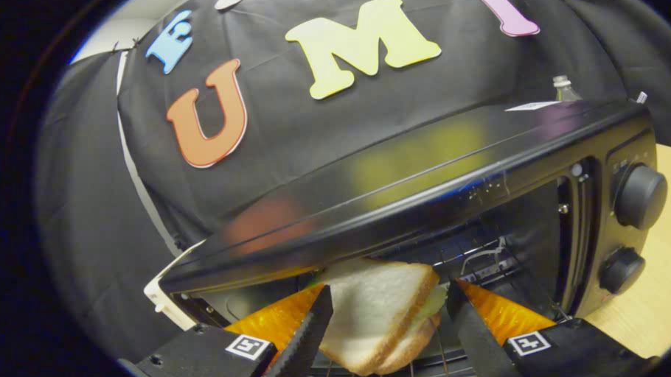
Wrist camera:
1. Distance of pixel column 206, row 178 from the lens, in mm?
Depth: 618 millimetres.
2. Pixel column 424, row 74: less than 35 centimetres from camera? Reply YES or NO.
NO.
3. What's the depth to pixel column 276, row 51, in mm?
Estimated at 536 millimetres.
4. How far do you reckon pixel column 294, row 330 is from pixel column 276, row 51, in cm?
Estimated: 67.7 centimetres.
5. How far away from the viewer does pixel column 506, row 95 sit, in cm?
Around 42.8 centimetres.
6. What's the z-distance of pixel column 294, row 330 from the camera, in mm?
Close to 93 millimetres.
